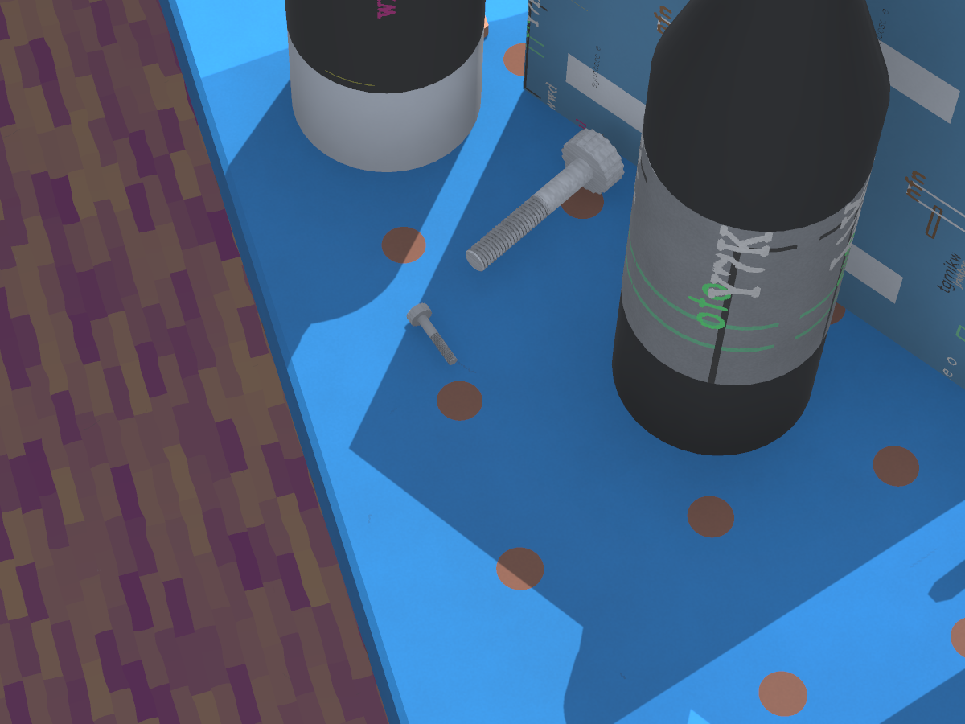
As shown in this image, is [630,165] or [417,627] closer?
[417,627]

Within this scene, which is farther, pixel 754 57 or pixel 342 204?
pixel 342 204

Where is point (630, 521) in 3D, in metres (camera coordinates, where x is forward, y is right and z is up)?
(0.717, 0.042, -0.046)

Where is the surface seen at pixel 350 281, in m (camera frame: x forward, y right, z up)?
(0.757, -0.040, 0.024)

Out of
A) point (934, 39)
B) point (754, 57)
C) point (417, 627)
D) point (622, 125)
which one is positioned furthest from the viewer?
point (622, 125)

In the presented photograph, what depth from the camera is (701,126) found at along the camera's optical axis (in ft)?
2.001

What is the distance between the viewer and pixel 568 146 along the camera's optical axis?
768 mm

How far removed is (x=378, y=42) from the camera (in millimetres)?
724

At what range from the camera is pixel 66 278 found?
1.664m

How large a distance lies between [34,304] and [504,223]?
3.109 feet

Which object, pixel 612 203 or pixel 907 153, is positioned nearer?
pixel 907 153

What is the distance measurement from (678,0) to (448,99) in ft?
0.284

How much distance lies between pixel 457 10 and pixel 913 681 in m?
0.230

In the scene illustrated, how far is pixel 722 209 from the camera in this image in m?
0.626

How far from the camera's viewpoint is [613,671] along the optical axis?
69.3 cm

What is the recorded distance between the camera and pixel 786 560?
712 mm

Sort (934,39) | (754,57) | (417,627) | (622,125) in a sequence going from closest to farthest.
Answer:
(754,57)
(934,39)
(417,627)
(622,125)

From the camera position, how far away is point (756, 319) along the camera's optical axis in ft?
2.185

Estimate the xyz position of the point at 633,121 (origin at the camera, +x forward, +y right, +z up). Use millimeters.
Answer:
(764, 46, 73)

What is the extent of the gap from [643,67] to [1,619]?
0.898 metres

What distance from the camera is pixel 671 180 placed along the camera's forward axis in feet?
2.073

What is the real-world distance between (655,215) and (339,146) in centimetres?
15.3

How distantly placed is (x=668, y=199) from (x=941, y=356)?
0.454 feet
